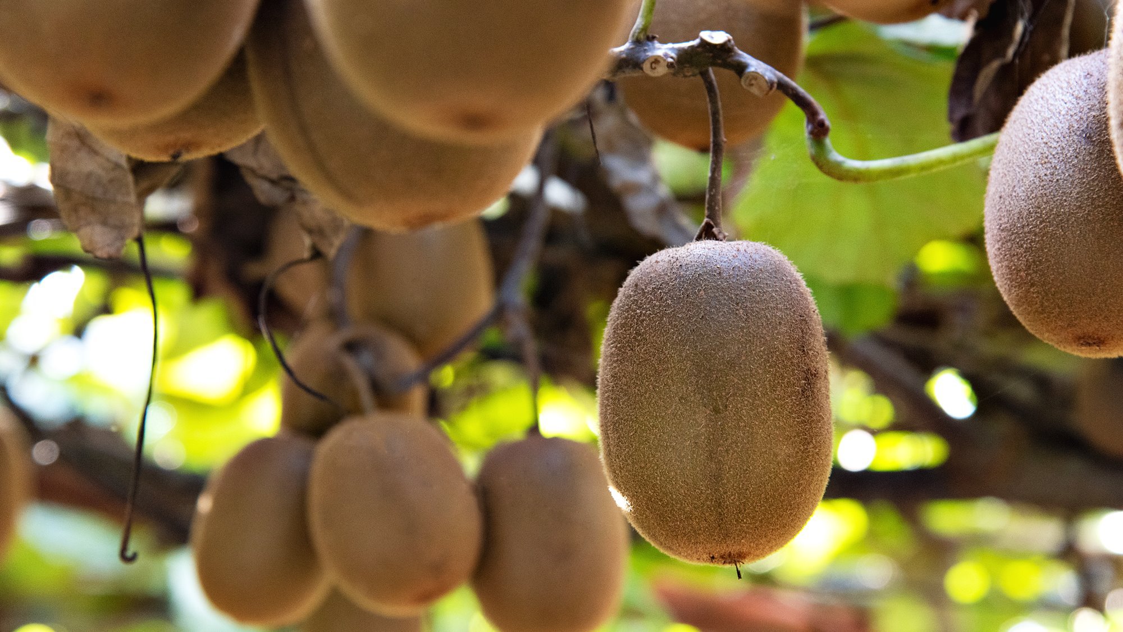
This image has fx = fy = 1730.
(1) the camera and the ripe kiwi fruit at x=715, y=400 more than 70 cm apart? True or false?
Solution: False.
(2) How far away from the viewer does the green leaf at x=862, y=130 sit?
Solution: Approximately 49 cm.
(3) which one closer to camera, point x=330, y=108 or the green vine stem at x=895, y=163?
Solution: Point x=330, y=108.
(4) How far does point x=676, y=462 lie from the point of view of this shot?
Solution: Approximately 34 cm.
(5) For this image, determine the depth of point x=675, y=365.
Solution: Approximately 34 cm.
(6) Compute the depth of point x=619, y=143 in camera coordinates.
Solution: Approximately 51 cm.
